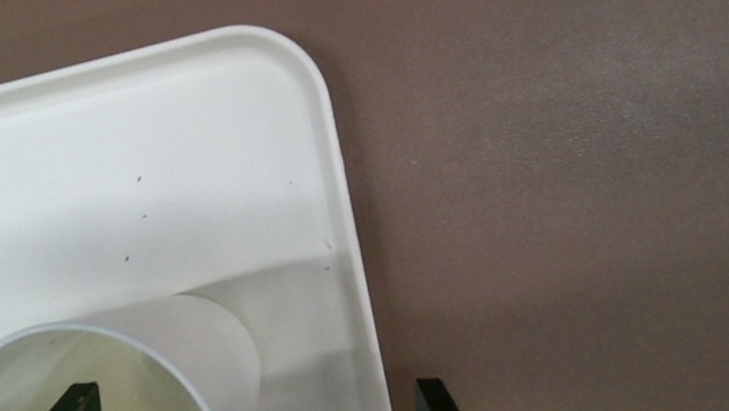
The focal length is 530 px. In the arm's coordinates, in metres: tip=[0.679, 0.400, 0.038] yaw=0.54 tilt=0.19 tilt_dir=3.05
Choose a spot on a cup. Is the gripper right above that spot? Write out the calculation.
Cup: pixel (172, 362)
Spot straight below the gripper: (258, 389)
Error right in the image ≈ -0.014 m
Error up in the image ≈ 0.019 m
Image right, in the arm's axes = (cos(yaw), sin(yaw)) = (cos(0.54), sin(0.54)) = (0.858, 0.514)
Image up, in the arm's axes = (-sin(yaw), cos(yaw)) = (-0.514, 0.858)
Move = error right · image right + error up · image up = -0.014 · (0.858, 0.514) + 0.019 · (-0.514, 0.858) = (-0.022, 0.009) m
Goal = tip + move = (0.679, 0.400) + (-0.022, 0.009) = (0.657, 0.409) m
Length of the move = √((-0.022)² + 0.009²) = 0.024 m
Lined up (within 0.02 m)? 0.024 ≥ 0.02, so no
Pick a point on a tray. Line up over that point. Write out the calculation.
Tray: pixel (172, 167)
Spot straight below the gripper: (258, 389)
Error right in the image ≈ -0.040 m
Error up in the image ≈ 0.071 m
Image right, in the arm's axes = (cos(yaw), sin(yaw)) = (cos(0.54), sin(0.54)) = (0.858, 0.514)
Image up, in the arm's axes = (-sin(yaw), cos(yaw)) = (-0.514, 0.858)
Move = error right · image right + error up · image up = -0.040 · (0.858, 0.514) + 0.071 · (-0.514, 0.858) = (-0.071, 0.040) m
Goal = tip + move = (0.679, 0.400) + (-0.071, 0.040) = (0.608, 0.440) m
Length of the move = √((-0.071)² + 0.040²) = 0.081 m
Lined up before moving (within 0.02 m)? 0.081 ≥ 0.02, so no
